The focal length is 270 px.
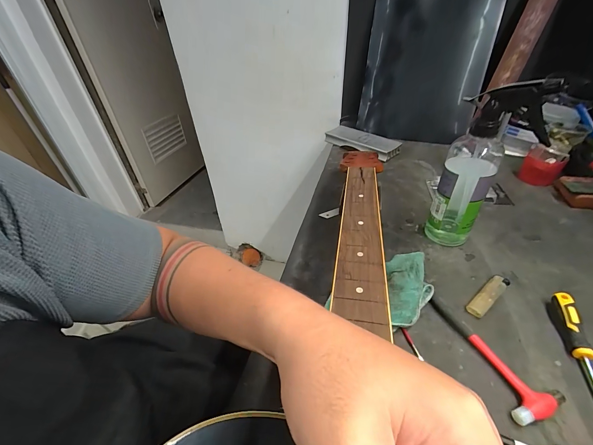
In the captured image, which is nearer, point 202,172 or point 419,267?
point 419,267

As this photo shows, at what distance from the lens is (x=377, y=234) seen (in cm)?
31.6

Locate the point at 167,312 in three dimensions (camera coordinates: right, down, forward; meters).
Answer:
(-0.146, 0.101, 0.300)

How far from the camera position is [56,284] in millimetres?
212

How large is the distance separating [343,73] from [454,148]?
60.4cm

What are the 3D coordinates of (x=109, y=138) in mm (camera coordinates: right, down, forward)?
(-936, -419, 1331)

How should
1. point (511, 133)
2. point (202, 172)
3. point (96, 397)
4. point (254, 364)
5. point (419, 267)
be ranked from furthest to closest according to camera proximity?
point (202, 172)
point (511, 133)
point (419, 267)
point (254, 364)
point (96, 397)

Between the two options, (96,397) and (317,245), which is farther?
(317,245)

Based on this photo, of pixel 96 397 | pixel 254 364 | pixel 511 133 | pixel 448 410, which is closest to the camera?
pixel 448 410

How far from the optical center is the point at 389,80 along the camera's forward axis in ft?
2.482

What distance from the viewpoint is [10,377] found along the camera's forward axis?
0.172 m

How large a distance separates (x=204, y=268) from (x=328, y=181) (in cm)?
40.9

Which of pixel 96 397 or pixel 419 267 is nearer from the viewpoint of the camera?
pixel 96 397

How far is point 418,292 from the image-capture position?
13.77 inches

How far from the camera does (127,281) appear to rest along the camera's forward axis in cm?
27.3

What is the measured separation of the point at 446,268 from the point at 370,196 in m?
0.168

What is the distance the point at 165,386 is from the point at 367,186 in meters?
0.424

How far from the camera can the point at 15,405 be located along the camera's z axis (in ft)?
0.554

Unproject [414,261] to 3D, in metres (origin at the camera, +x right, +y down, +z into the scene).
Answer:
(0.158, 0.053, 0.368)

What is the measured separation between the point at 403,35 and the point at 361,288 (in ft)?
2.454

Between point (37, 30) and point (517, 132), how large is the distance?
166.1 cm

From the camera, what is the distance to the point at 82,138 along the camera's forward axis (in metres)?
1.232

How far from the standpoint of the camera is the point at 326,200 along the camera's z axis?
0.557 meters
